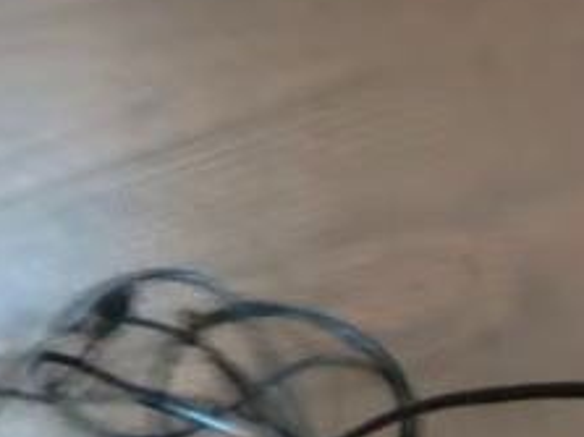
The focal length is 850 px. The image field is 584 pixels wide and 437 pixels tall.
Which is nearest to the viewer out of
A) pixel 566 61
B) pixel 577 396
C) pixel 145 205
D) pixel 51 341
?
pixel 51 341

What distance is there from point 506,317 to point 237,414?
21.1 centimetres

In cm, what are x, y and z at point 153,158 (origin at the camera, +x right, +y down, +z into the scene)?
(-8.7, -3.8, 52.5)

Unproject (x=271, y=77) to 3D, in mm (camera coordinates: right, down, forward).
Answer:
(-16, -94, 574)

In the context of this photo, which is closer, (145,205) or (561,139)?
(145,205)

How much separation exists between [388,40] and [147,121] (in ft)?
0.631

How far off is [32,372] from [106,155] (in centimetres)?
13.8

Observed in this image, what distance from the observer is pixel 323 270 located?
22.26 inches

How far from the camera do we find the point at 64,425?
1.544 ft

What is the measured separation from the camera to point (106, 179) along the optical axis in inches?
20.02

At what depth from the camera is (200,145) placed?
54.1 cm

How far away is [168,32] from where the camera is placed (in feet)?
1.791

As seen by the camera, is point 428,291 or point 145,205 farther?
point 428,291

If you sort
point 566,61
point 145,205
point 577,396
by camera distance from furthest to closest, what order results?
point 566,61, point 577,396, point 145,205

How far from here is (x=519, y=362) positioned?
62.2 centimetres

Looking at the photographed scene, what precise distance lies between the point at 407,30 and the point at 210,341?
26.8 cm

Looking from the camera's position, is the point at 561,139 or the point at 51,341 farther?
the point at 561,139

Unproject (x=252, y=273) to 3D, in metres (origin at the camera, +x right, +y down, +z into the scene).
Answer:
(-0.027, 0.035, 0.542)

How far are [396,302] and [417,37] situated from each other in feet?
0.624

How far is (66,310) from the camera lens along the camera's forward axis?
483 millimetres

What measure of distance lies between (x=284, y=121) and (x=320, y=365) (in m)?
0.159

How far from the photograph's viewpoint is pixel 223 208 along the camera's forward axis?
0.541 meters

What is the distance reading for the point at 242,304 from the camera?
1.755 feet
